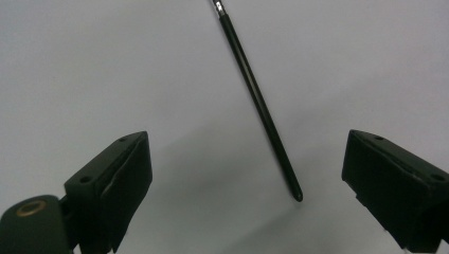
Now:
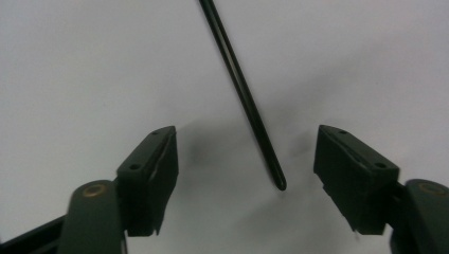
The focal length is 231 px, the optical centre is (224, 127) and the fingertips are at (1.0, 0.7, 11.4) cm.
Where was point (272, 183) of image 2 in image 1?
[289, 193]
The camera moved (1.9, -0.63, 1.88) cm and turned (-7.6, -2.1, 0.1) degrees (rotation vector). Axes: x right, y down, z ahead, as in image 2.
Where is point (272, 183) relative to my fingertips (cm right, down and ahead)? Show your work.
Same point in image 1: (289, 193)
Lens distortion: small
Corrected for the turn = (289, 193) rotated by (7.6, 2.1, -0.1) degrees = (296, 161)
Parallax in x = 296 - 272 = 24 px
Pixels from centre = 296 - 224 = 72 px
Depth = (focal length * move right - pixels from centre * move ahead) / parallax = (231 * 1.9 - 72 * 1.88) / 24 = (438.9 - 135.36) / 24 = 303.54 / 24 = 12.6 cm
Right of the camera = (x - centre x) * depth / focal length = (272 - 224) * 12.6 / 231 = 2.6 cm
Down from the camera = (y - centre y) * depth / focal length = (183 - 127) * 12.6 / 231 = 3.1 cm
From the fingertips = (right, down, depth) - fingertips = (2.6, 3.1, 12.6) - (1.0, 0.7, 11.4) = (1.6, 2.4, 1.2) cm
If I closed now, would that point be between the fingertips? no
